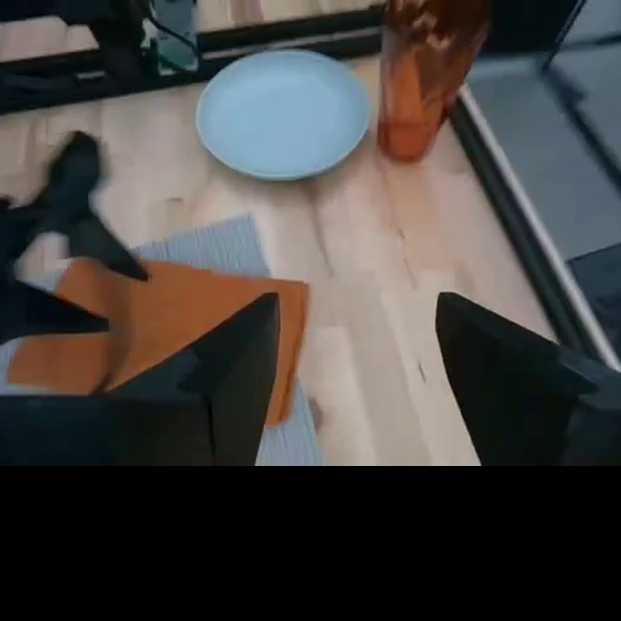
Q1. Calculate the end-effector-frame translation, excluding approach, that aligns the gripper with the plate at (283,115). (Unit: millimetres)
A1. 53 millimeters to the left / 13 millimeters up

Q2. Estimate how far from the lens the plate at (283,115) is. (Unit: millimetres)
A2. 508 millimeters

